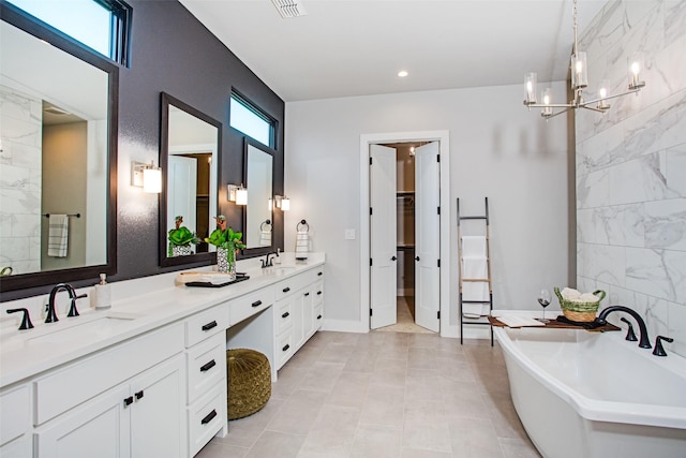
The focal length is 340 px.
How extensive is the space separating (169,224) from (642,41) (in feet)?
11.2

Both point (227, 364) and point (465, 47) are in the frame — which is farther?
point (465, 47)

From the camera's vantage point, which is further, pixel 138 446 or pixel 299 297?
pixel 299 297

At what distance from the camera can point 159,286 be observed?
2.22 metres

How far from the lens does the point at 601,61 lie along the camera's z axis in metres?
2.71

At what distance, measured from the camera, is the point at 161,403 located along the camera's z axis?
1.56 meters

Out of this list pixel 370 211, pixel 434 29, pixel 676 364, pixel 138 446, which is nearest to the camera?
pixel 138 446

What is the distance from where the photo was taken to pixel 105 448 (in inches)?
50.5

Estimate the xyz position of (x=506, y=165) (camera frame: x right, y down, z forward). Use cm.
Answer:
(191, -74, 393)

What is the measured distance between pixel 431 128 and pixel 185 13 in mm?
2776

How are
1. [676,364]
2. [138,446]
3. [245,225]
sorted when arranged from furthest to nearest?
[245,225], [676,364], [138,446]

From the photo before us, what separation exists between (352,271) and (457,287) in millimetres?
1286

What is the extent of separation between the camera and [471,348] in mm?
3686

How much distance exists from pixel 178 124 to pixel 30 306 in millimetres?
1460

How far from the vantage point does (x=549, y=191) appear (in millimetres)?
3838

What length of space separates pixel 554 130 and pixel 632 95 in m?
1.58

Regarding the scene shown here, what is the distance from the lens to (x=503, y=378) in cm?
295

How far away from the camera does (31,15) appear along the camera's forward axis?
1.54 m

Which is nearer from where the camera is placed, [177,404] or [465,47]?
[177,404]

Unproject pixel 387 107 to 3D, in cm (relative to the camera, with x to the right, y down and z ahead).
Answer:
(56, -152, 421)

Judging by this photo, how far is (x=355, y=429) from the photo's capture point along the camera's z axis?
2.19 metres

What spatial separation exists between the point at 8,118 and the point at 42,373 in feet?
3.57

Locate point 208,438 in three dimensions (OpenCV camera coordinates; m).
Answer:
(-0.76, 1.19, 1.91)
